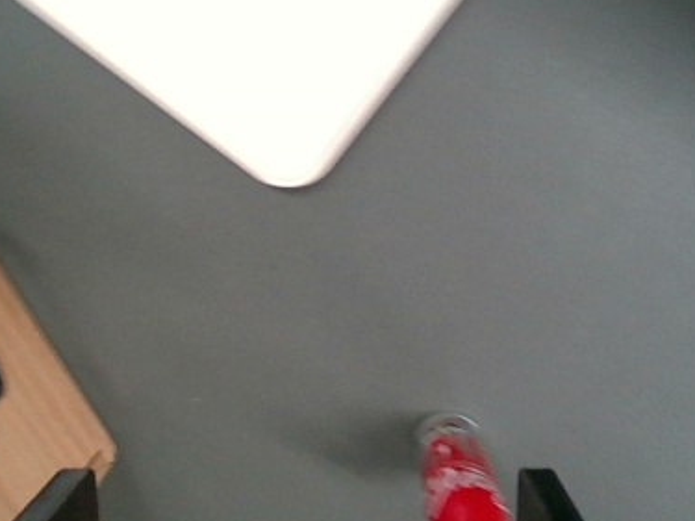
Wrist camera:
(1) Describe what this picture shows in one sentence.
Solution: A view from a gripper looking down at a plain grey surface, with the rounded corner of a flat white object at the top, a light wooden object at the left edge and a shiny red and white cylindrical object near the bottom.
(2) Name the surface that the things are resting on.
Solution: A plain grey surface
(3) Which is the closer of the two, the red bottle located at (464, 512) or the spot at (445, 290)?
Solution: That would be the red bottle located at (464, 512).
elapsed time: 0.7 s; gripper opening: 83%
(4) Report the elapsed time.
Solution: 0.7 s
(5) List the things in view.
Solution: A flat white object with a rounded corner, a light wooden object, a red and white cylindrical object and two dark gripper fingers.
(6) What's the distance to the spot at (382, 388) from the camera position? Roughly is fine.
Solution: The camera is 22 inches from the spot at (382, 388).
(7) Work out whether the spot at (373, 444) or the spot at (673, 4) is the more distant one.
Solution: The spot at (373, 444) is farther.
